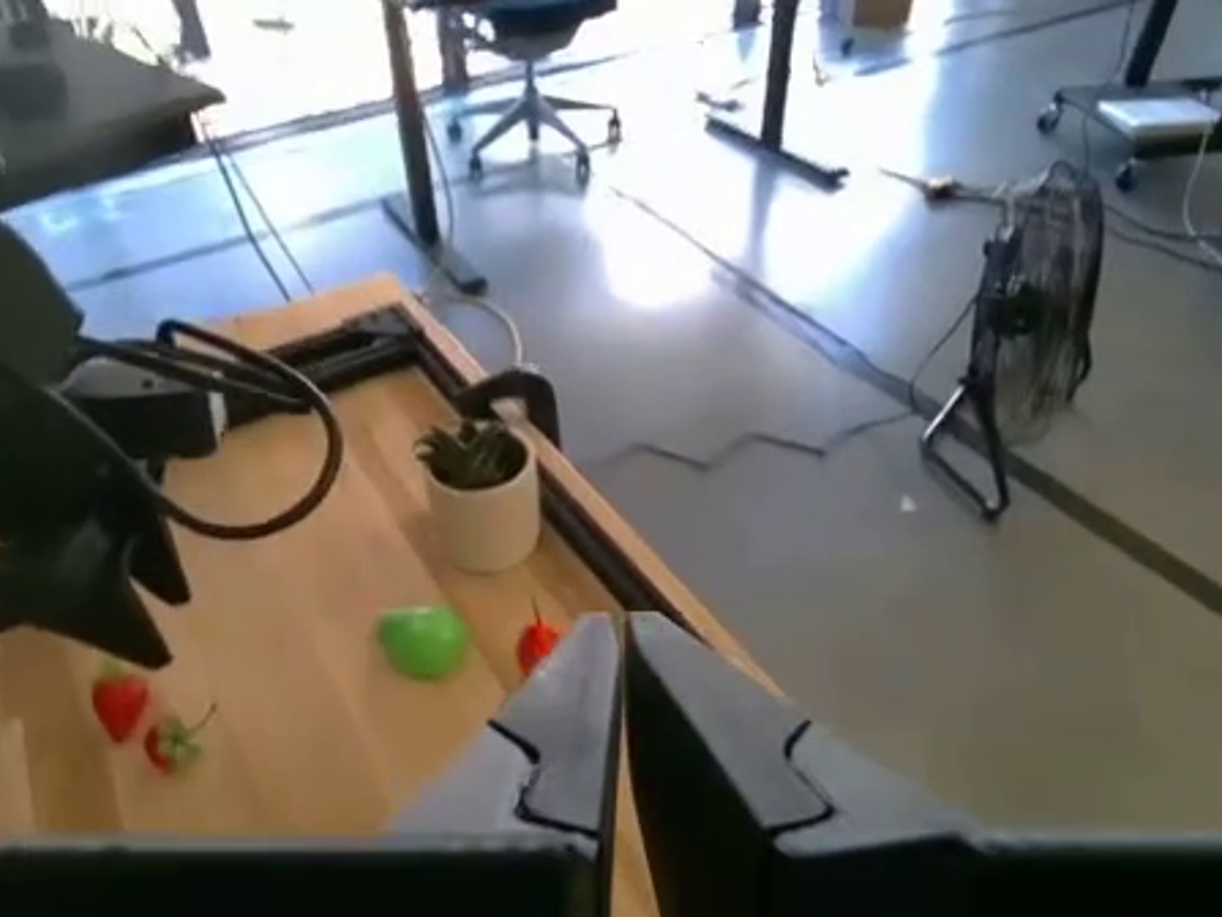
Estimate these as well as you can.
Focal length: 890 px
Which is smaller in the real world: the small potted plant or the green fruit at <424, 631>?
The green fruit

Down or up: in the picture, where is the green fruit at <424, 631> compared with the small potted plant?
Down

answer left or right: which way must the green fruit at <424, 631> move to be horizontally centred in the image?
Right

